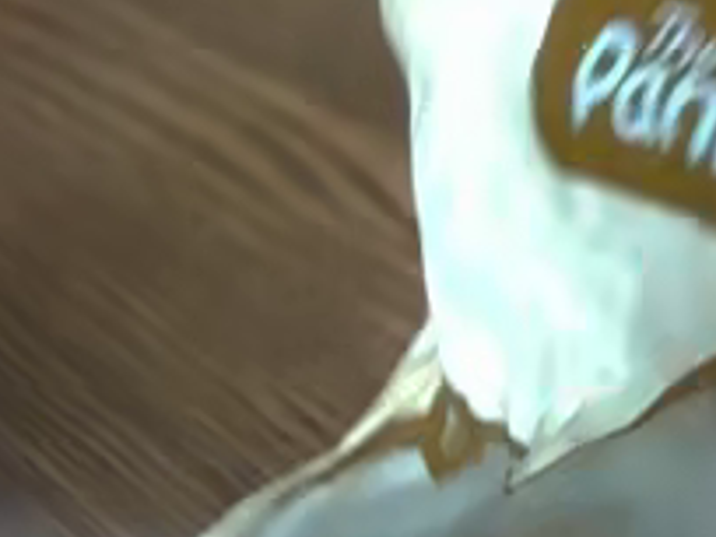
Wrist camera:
Input: Estimate the camera's range to the spot at <647, 121>.
(A) 5.6 in (B) 3.3 in (C) 9.5 in
Output: A
Input: I need the actual distance from the spot at <282, 482> to the spot at <114, 521>, not the on-screen one.
(A) 1.8 in (B) 1.1 in
Output: A
Input: I need to know which of the spot at <693, 198> and the spot at <114, 521> is farther from the camera.
(A) the spot at <693, 198> (B) the spot at <114, 521>
Output: B
Input: Distance, the spot at <89, 303> to the spot at <647, 121>?
(A) 29.2 in (B) 63.0 in (C) 13.6 in (D) 6.3 in
Output: D
